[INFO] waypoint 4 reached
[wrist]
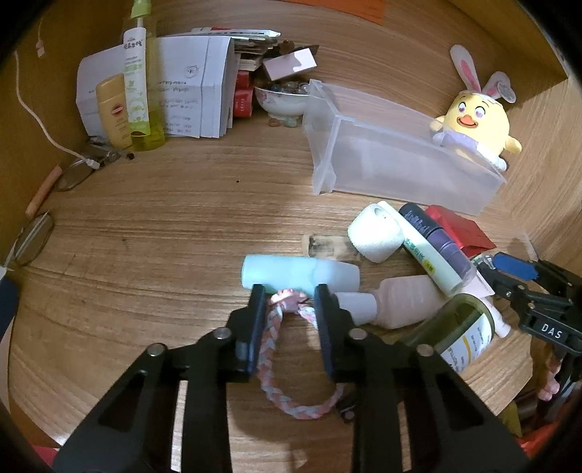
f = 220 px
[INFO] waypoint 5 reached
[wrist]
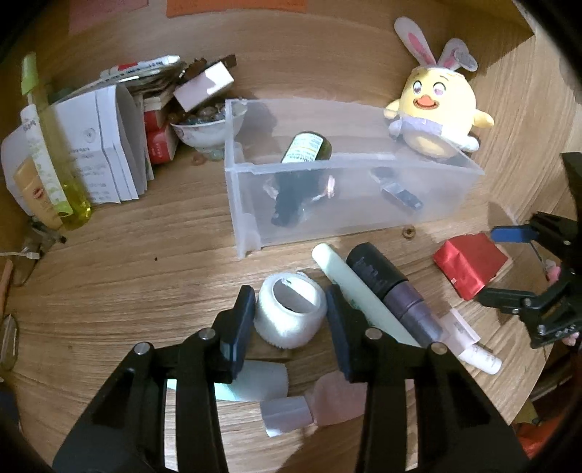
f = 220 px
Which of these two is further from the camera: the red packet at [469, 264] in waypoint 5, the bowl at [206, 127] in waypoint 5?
the bowl
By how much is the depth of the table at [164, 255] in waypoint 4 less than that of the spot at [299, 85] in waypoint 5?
17.1 centimetres
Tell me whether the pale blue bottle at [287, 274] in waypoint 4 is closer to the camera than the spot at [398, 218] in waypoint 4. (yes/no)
yes
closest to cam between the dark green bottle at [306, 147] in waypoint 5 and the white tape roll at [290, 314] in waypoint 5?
the white tape roll
